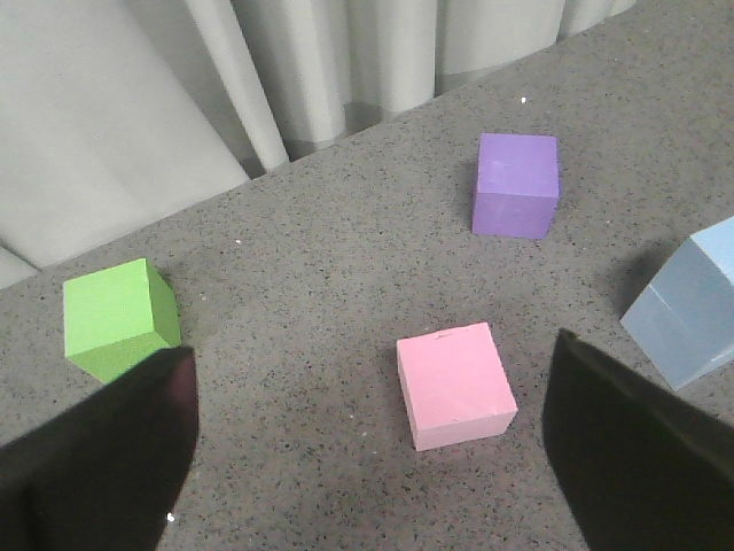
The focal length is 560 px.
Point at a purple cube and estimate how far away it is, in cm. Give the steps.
Location: (518, 188)
Opposite edges: (514, 236), (520, 135)
Size in pixels = √((520 - 514)² + (236 - 135)²) = 101 px
Physical size ≈ 8.0 cm
Distance = focal length · physical size / size in pixels = 560 · 8.0 / 101 = 44.4 cm
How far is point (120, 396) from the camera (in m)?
0.083
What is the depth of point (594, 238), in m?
0.464
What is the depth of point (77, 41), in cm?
36.0
